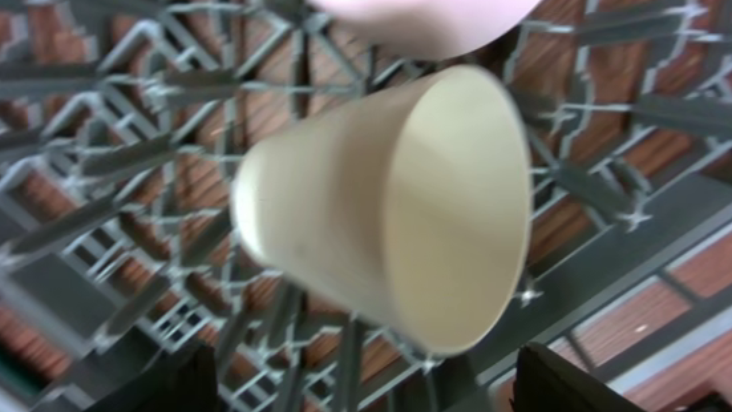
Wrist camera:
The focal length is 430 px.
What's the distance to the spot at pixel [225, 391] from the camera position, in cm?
Approximately 30.5 centimeters.
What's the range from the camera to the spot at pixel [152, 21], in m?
Its depth is about 0.229 meters.
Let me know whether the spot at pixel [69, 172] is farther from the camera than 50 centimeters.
no
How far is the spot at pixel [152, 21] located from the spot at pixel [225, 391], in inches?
I get 9.6 inches.
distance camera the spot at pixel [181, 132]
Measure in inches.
Depth: 9.8 inches.
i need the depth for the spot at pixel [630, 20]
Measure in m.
I'd estimate 0.214 meters.
